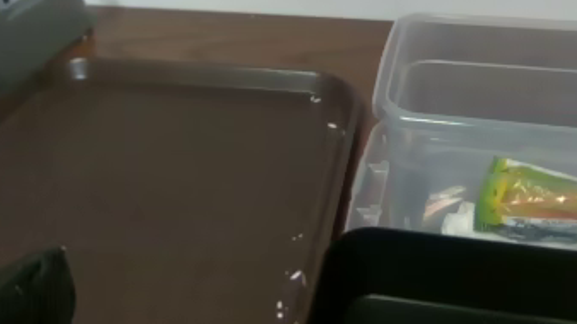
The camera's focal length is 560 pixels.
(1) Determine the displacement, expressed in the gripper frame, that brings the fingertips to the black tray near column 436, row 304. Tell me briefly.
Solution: 5.0 cm right, 14.9 cm down and 14.6 cm forward, relative to the hand.
